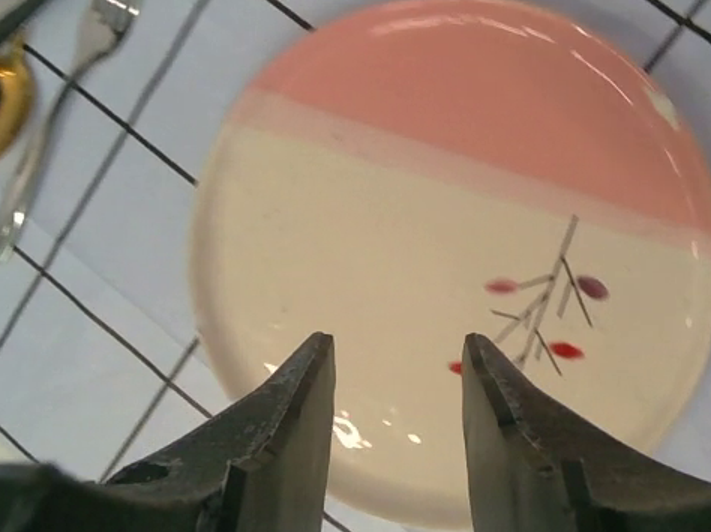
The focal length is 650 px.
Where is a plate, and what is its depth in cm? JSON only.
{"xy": [455, 188], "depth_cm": 25.2}
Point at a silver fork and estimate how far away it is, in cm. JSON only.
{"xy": [107, 20], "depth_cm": 28.2}
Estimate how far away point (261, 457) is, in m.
0.078
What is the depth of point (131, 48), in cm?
28.2
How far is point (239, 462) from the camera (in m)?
0.077
